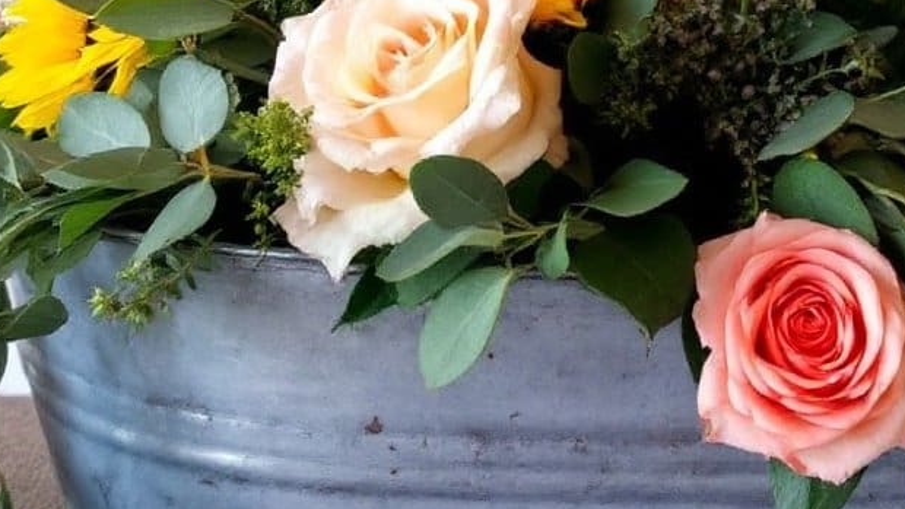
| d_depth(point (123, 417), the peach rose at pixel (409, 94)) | 5.9 inches |
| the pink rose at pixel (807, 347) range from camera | 37.5 inches |
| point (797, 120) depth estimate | 39.8 inches |
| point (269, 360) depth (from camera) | 41.9 inches |
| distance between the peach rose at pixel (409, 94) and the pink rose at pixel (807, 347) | 5.8 inches |
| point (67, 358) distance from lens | 44.5 inches |
